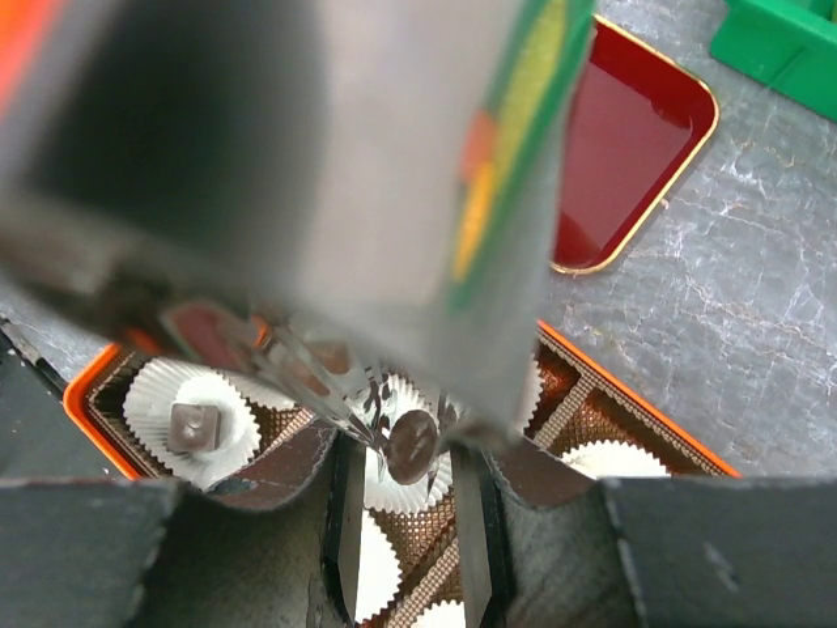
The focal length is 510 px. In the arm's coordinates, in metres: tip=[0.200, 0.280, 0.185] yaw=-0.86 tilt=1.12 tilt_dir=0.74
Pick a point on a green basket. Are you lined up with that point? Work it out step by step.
Green basket: at (780, 42)
Where the gripper would land, going straight down: (428, 419)
Gap right in the picture ≈ 0.224 m
Gap up in the picture ≈ 0.225 m
Picture right, in the arm's axes = (cos(yaw), sin(yaw)) = (cos(-0.86), sin(-0.86)) = (0.652, -0.758)
Picture up, in the arm's axes = (-sin(yaw), cos(yaw)) = (0.758, 0.652)
Move = gap right × picture right + gap up × picture up = 0.224 × (0.652, -0.758) + 0.225 × (0.758, 0.652) = (0.317, -0.023) m
New position = tip + move = (0.200, 0.280) + (0.317, -0.023) = (0.517, 0.257) m
Distance to move = √(0.317² + (-0.023)²) = 0.318 m
Lined up (within 0.02 m)? 0.318 ≥ 0.02, so no
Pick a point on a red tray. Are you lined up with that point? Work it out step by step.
Red tray: at (644, 117)
Where the gripper would land, going straight down: (428, 419)
Gap right in the picture ≈ 0.152 m
Gap up in the picture ≈ 0.202 m
Picture right, in the arm's axes = (cos(yaw), sin(yaw)) = (cos(-0.86), sin(-0.86)) = (0.652, -0.758)
Picture up, in the arm's axes = (-sin(yaw), cos(yaw)) = (0.758, 0.652)
Move = gap right × picture right + gap up × picture up = 0.152 × (0.652, -0.758) + 0.202 × (0.758, 0.652) = (0.252, 0.016) m
New position = tip + move = (0.200, 0.280) + (0.252, 0.016) = (0.452, 0.296) m
Distance to move = √(0.252² + 0.016²) = 0.253 m
Lined up (within 0.02 m)? 0.253 ≥ 0.02, so no
